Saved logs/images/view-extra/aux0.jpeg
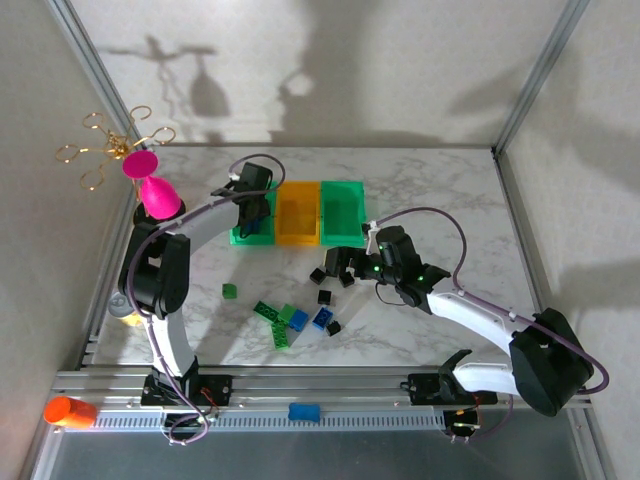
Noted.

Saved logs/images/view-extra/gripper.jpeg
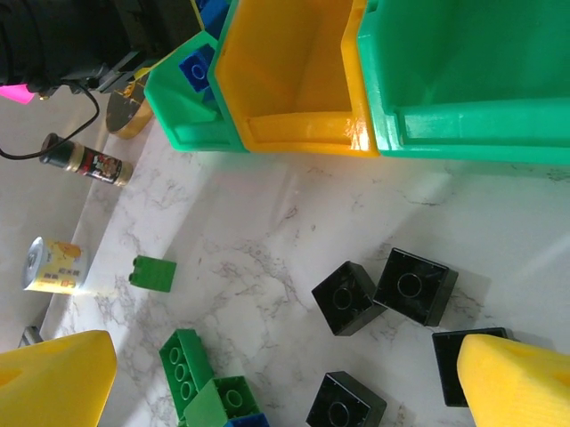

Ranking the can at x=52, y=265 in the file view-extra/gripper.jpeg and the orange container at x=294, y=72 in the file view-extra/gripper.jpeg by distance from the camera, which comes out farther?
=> The can sits farther back.
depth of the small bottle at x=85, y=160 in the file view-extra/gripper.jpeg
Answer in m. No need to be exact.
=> Roughly 0.45 m from the viewpoint.
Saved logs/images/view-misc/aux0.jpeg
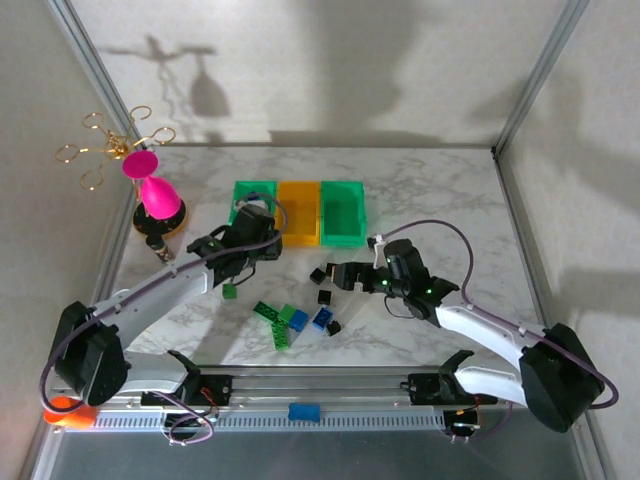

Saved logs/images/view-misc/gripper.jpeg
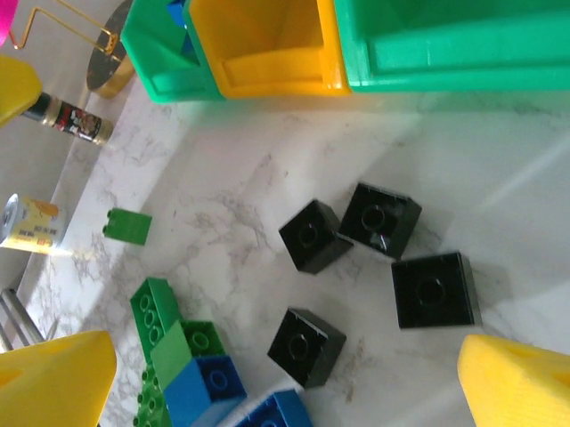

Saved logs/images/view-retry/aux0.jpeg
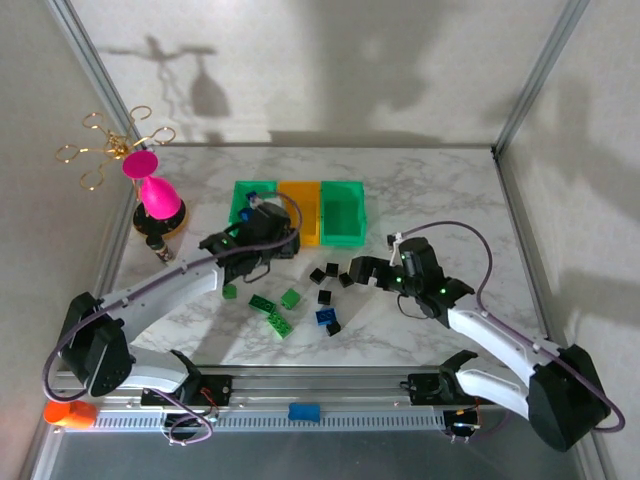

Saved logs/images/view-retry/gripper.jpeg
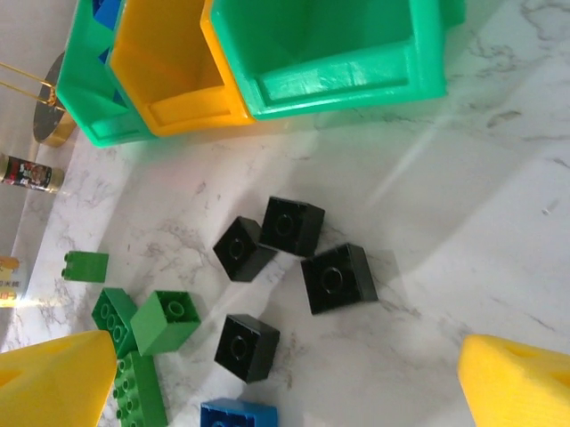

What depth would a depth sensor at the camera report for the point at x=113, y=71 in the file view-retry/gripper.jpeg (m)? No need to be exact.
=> Depth: 0.28 m.
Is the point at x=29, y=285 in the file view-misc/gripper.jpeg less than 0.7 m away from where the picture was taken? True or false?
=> True
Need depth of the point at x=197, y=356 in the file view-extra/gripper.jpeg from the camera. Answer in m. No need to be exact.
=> About 0.29 m.
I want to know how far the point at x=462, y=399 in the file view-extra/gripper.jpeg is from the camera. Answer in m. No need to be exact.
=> 0.15 m from the camera.
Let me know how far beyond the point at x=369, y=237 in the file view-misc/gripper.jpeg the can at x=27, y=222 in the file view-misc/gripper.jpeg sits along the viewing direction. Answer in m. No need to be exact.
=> 0.29 m farther.
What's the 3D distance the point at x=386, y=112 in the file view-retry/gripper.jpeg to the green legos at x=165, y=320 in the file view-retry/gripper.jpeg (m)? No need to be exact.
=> approx 0.20 m
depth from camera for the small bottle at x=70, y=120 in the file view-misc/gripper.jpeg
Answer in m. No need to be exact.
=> Roughly 0.45 m from the viewpoint.
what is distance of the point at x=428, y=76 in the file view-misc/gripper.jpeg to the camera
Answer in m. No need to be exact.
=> The camera is 0.17 m from the point at x=428, y=76 in the file view-misc/gripper.jpeg.
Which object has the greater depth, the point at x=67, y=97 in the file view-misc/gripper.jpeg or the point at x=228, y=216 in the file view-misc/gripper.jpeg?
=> I'd go with the point at x=67, y=97 in the file view-misc/gripper.jpeg.
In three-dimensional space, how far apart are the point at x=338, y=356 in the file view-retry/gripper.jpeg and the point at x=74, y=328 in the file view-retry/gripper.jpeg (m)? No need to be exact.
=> Around 0.34 m, point to point.
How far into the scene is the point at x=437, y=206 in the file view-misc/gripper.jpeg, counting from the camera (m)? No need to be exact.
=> 0.19 m or so.
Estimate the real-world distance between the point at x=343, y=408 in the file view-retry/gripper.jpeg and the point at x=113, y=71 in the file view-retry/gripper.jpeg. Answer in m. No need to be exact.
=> Roughly 0.29 m in a straight line.
